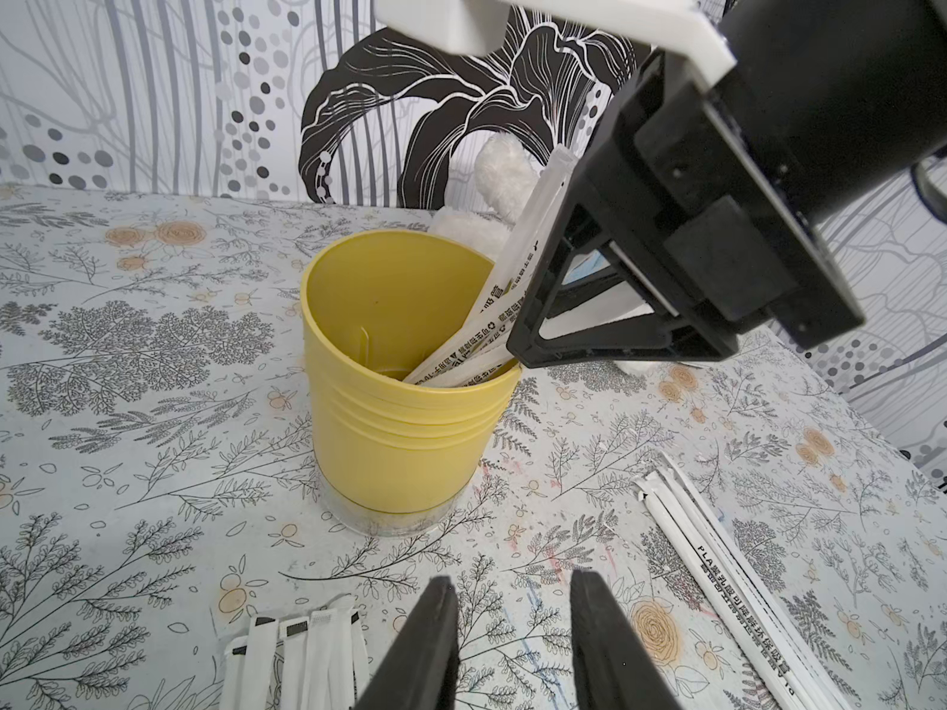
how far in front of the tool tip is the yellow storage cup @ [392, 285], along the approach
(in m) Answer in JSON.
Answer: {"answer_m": 0.185}
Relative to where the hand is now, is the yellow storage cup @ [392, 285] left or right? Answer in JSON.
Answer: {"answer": "left"}
